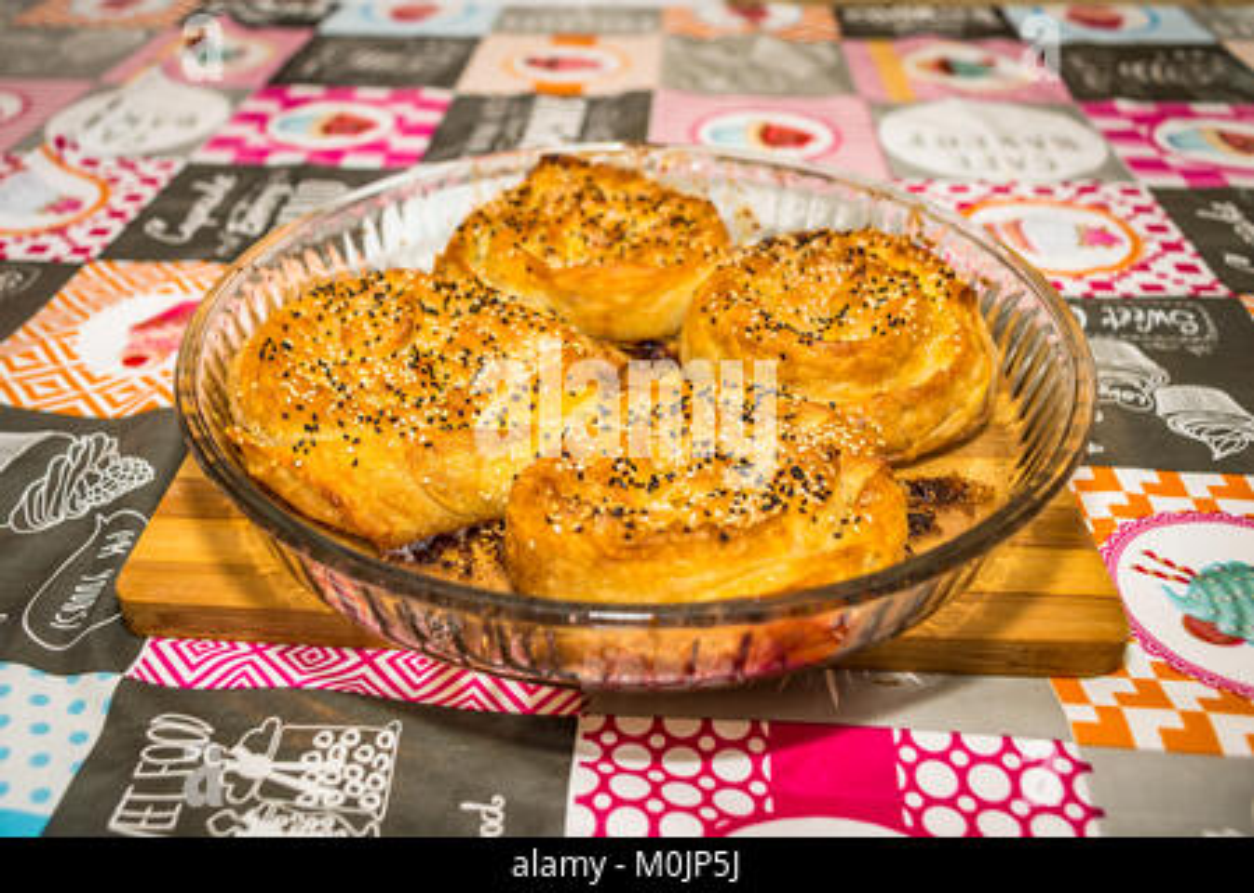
Prompt: Next: overall length of the golden brown pastry @ (707,514). (in metres)
Response: 0.12 metres

